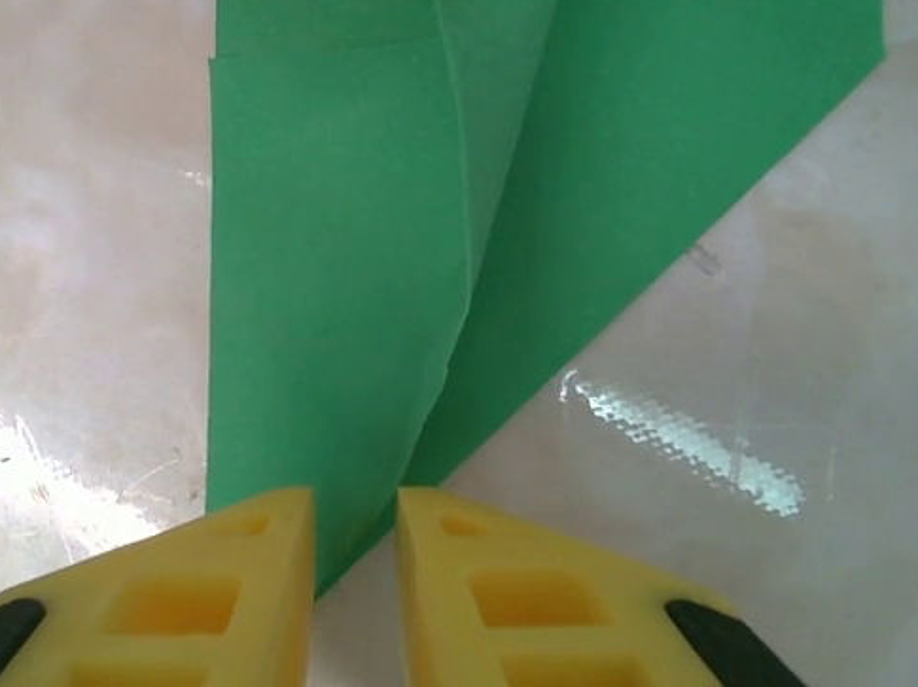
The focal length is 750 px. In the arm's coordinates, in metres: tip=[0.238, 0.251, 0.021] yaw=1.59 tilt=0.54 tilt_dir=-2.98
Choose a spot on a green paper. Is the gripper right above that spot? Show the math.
Green paper: at (462, 161)
Where the gripper would land: (363, 500)
Gap right in the picture ≈ 0.014 m
Gap up in the picture ≈ 0.048 m
Picture right, in the arm's axes = (cos(yaw), sin(yaw)) = (cos(1.59), sin(1.59)) = (-0.019, 1.000)
Picture up, in the arm's axes = (-sin(yaw), cos(yaw)) = (-1.000, -0.019)
Move = gap right · picture right + gap up · picture up = 0.014 · (-0.019, 1.000) + 0.048 · (-1.000, -0.019) = (-0.048, 0.013) m
New position = tip + move = (0.238, 0.251) + (-0.048, 0.013) = (0.190, 0.264) m
Length of the move = √((-0.048)² + 0.013²) = 0.050 m
Lined up (within 0.02 m)? 0.050 ≥ 0.02, so no
